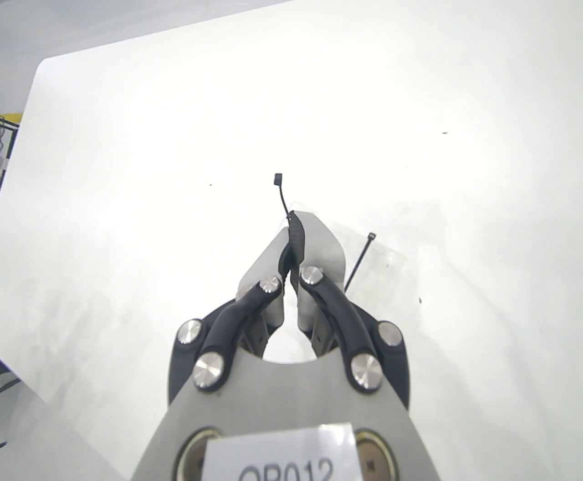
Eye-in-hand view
Camera distance of the spot at (118, 116), in mm? Reply in plain English.
In camera coordinates, the spot at (118, 116) has a depth of 312 millimetres.
How far is the table at (137, 136) from me, looking through this camera, in mm? Reply in plain English.
The table at (137, 136) has a depth from the camera of 293 millimetres.
Could you figure out which of the spot at (82, 31) and the spot at (73, 304) is farther away? Reply in plain English.
Looking at the spot at (82, 31) and the spot at (73, 304), the one further back is the spot at (82, 31).
360 millimetres — is the spot at (457, 431) closer than that to the camera? Yes or no?
yes
